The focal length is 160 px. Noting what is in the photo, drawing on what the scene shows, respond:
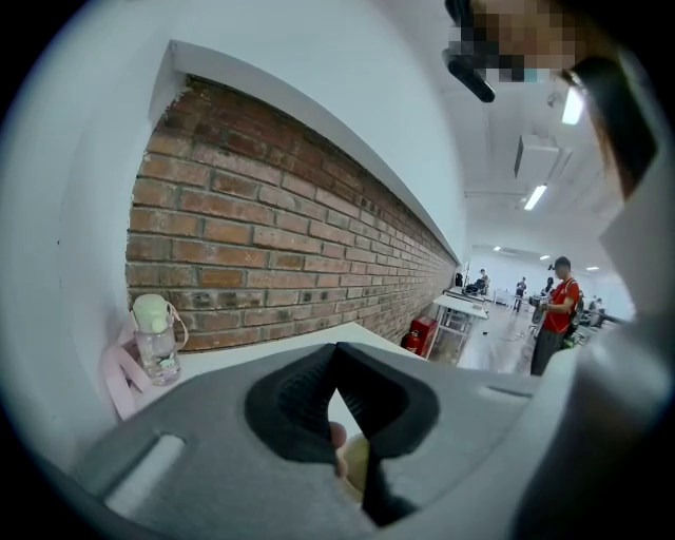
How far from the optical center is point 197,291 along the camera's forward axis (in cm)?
31.0

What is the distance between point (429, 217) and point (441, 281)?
6.379 ft

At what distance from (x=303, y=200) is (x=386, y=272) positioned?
0.653 m

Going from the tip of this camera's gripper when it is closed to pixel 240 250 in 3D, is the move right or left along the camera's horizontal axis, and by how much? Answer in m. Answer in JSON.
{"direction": "left", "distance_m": 0.252}

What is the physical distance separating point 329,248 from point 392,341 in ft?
3.686

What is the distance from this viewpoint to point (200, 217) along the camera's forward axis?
0.954 feet

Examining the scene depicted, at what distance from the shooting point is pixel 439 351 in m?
2.027

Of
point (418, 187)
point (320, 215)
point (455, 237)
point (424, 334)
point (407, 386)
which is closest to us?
point (407, 386)

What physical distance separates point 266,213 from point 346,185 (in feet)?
1.111

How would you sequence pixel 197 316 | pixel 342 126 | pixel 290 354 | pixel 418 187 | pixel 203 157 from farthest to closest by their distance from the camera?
pixel 418 187 > pixel 342 126 > pixel 197 316 > pixel 203 157 > pixel 290 354

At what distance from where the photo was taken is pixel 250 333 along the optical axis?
421 mm

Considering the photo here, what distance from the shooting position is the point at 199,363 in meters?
0.282

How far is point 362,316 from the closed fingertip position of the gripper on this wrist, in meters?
0.756

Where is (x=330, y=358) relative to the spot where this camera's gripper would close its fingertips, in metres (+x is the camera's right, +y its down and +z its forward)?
(-0.012, 0.008, -0.012)

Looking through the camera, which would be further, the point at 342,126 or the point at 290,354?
the point at 342,126

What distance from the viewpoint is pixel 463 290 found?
2757mm

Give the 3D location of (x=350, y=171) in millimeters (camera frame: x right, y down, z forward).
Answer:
(58, -381, 578)

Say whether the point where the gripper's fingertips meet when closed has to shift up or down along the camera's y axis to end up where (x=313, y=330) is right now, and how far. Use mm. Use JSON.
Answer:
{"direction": "down", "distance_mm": 200}

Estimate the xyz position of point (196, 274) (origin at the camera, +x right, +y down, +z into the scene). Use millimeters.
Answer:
(-328, 19, 304)

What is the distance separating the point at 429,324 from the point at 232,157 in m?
1.947

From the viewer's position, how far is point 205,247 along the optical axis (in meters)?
0.309

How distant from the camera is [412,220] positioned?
108.0 cm

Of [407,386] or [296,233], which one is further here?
[296,233]

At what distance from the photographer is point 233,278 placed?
0.369m

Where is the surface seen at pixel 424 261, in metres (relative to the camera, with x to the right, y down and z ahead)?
(0.868, -0.056, 1.447)

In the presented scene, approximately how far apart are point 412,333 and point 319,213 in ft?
4.972

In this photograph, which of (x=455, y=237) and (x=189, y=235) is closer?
(x=189, y=235)
